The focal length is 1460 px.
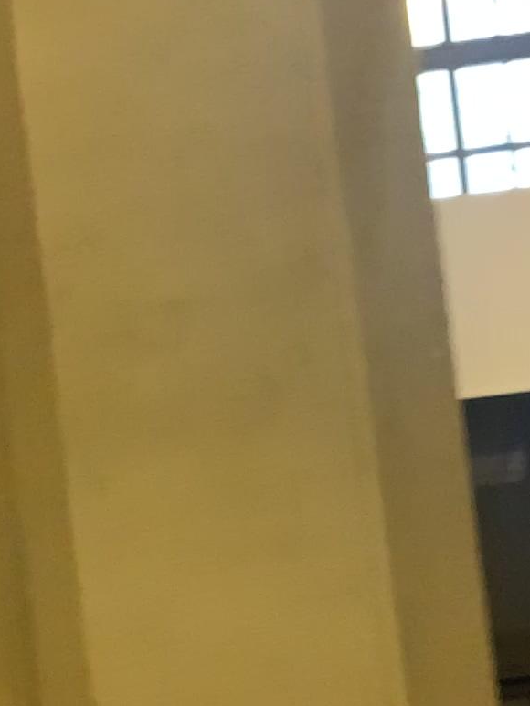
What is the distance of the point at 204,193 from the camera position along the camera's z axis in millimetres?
2654

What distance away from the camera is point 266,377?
2.64 metres

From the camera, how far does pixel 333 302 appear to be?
8.91 ft

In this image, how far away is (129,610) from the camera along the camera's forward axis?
254cm

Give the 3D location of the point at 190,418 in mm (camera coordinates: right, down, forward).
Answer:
(-133, 118, 2606)

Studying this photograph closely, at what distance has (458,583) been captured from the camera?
9.46 ft

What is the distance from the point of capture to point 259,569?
2.60m

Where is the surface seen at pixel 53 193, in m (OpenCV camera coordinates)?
(-0.37, -0.28, 2.60)

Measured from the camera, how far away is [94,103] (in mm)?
2639

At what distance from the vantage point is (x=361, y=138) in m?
2.88

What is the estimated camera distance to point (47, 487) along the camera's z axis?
258cm
